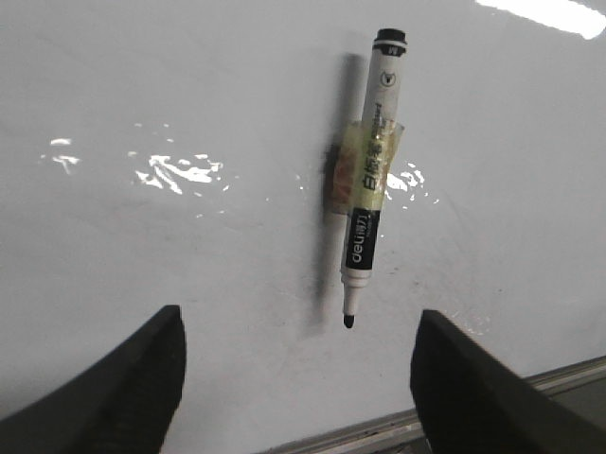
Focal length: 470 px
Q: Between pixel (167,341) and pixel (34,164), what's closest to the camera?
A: pixel (167,341)
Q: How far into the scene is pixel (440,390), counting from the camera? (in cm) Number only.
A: 9.7
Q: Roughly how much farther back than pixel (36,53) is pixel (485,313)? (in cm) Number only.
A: 14.4
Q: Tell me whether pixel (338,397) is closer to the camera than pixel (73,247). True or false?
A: false
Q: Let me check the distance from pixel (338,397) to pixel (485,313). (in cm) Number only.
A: 11.5
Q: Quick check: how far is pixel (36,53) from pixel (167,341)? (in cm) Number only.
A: 12.4
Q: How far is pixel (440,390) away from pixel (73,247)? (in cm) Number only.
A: 14.5
